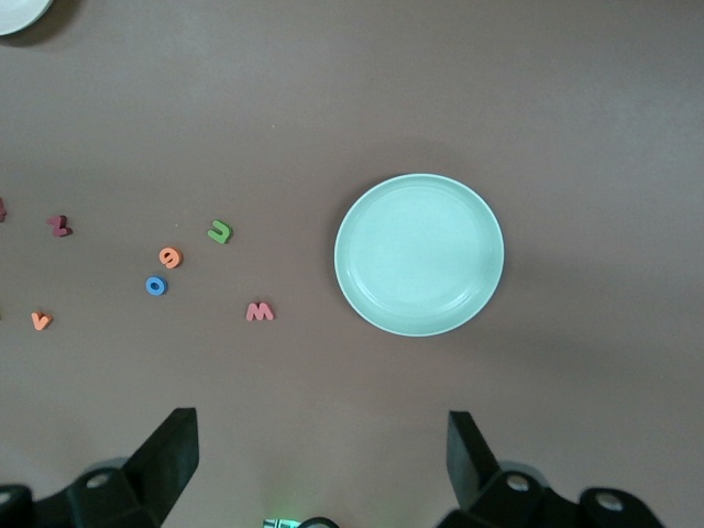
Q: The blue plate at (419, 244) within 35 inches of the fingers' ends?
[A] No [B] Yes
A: B
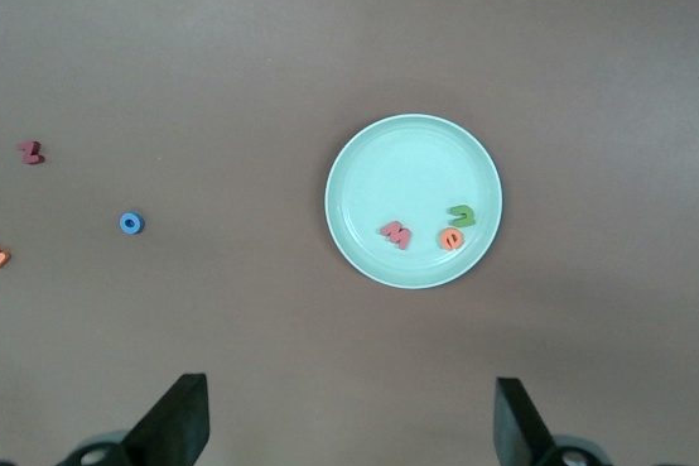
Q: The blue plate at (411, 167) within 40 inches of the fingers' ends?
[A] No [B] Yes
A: B
